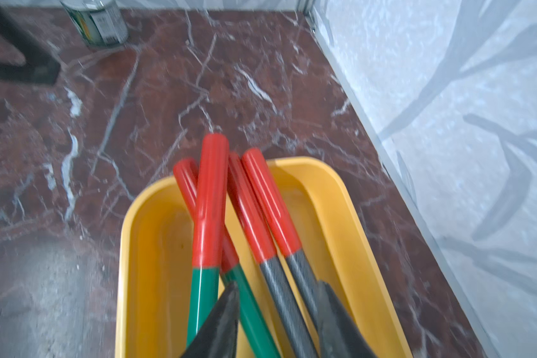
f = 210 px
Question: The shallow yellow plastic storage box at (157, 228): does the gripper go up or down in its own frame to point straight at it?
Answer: Shift down.

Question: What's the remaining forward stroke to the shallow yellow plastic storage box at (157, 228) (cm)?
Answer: About 13.4 cm, forward only.

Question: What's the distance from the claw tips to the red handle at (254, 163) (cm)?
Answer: About 15.1 cm straight-line.

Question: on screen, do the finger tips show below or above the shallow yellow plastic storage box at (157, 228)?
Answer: In the image, the finger tips are below the shallow yellow plastic storage box at (157, 228).

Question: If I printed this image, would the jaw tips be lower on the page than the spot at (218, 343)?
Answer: No.

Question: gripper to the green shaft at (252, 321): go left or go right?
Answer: I'd say left.

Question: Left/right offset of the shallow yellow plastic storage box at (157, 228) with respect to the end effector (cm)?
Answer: About 14.3 cm to the left.

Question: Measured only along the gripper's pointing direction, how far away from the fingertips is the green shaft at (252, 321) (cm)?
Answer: Something like 5.8 cm.

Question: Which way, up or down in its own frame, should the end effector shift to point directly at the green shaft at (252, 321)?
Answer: Go down.

